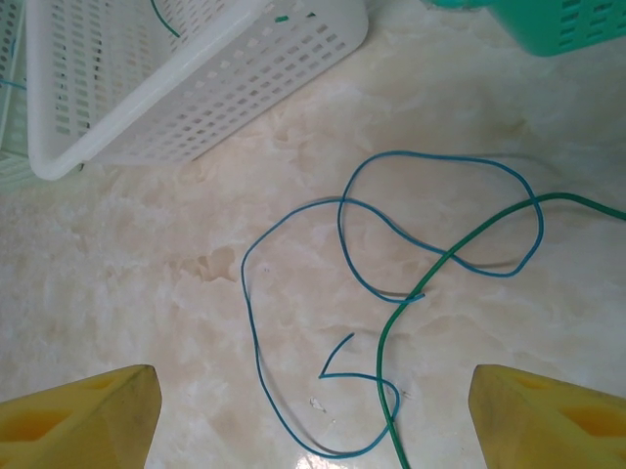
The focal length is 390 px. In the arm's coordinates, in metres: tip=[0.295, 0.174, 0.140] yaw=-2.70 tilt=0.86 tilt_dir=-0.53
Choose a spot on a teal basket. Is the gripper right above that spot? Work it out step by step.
Teal basket: at (549, 26)
Where the gripper would land: (450, 352)
Error right in the image ~ 0.063 m
Error up in the image ~ 0.134 m
Image right, in the arm's axes = (cos(yaw), sin(yaw)) = (cos(-2.70), sin(-2.70)) = (-0.904, -0.427)
Image up, in the arm's axes = (-sin(yaw), cos(yaw)) = (0.427, -0.904)
Move = error right * image right + error up * image up = 0.063 * (-0.904, -0.427) + 0.134 * (0.427, -0.904) = (0.000, -0.148) m
Target = tip + move = (0.295, 0.174) + (0.000, -0.148) = (0.295, 0.026) m
Distance to move = sqrt(0.000**2 + (-0.148)**2) = 0.148 m
Lined up (within 0.02 m)? 0.148 >= 0.02, so no
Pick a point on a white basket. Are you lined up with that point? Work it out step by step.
White basket: at (209, 82)
Where the gripper would land: (450, 352)
Error right in the image ~ -0.103 m
Error up in the image ~ 0.152 m
Image right, in the arm's axes = (cos(yaw), sin(yaw)) = (cos(-2.70), sin(-2.70)) = (-0.904, -0.427)
Image up, in the arm's axes = (-sin(yaw), cos(yaw)) = (0.427, -0.904)
Move = error right * image right + error up * image up = -0.103 * (-0.904, -0.427) + 0.152 * (0.427, -0.904) = (0.158, -0.093) m
Target = tip + move = (0.295, 0.174) + (0.158, -0.093) = (0.453, 0.081) m
Distance to move = sqrt(0.158**2 + (-0.093)**2) = 0.183 m
Lined up (within 0.02 m)? 0.183 >= 0.02, so no
